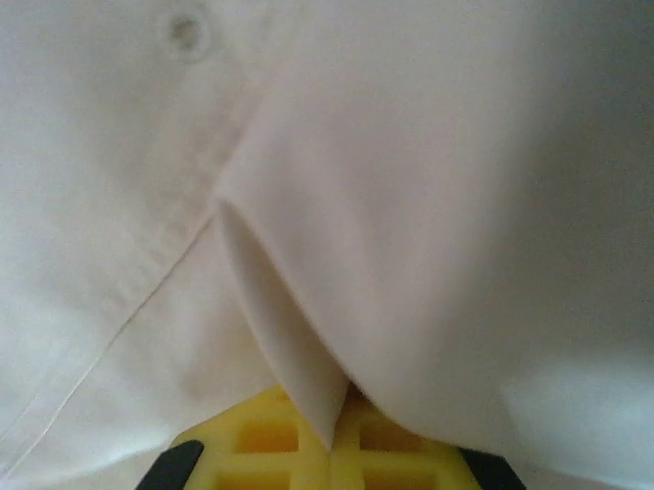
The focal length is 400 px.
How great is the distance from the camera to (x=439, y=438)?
0.207 feet

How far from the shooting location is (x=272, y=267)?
0.300 feet

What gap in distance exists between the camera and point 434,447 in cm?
6.2

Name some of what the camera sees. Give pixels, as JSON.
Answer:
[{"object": "button", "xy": [186, 34]}]

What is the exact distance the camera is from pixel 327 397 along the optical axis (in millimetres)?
75

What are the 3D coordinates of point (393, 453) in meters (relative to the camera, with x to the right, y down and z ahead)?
(0.011, 0.031, 0.060)

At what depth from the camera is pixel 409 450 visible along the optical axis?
0.224 feet

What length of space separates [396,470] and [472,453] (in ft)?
0.04

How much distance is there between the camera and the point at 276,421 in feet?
0.23

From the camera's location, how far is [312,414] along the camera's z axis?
0.07 meters

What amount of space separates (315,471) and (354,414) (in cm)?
1.7

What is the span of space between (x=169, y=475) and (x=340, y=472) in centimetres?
2.4

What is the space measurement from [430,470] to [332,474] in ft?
0.05

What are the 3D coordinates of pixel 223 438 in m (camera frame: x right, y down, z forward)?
(-0.016, 0.031, 0.065)

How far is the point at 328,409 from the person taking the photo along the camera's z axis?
0.236ft
